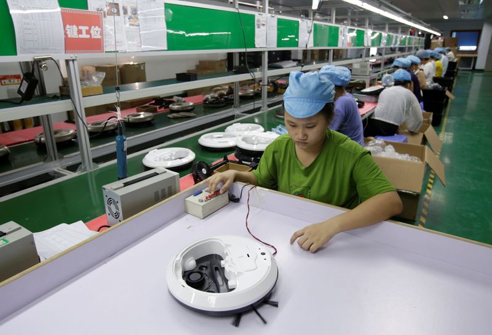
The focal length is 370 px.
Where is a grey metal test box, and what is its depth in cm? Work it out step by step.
Location: (138, 193)
Edge pixels: (105, 207), (179, 175)
Apparent size = sqrt((179 - 105)**2 + (207 - 175)**2) = 81 px
Physical size ~ 27.8 cm
Distance from the camera = focal length * physical size / apparent size = 370 * 27.8 / 81 = 127.0 cm
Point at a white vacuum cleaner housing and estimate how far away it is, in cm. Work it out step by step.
Location: (221, 275)
Edge pixels: (167, 280), (277, 270)
Apparent size = sqrt((277 - 167)**2 + (280 - 270)**2) = 110 px
Physical size ~ 29.2 cm
Distance from the camera = focal length * physical size / apparent size = 370 * 29.2 / 110 = 98.2 cm
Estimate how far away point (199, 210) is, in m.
1.33
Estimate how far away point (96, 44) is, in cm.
183.4
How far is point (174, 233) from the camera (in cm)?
125.2
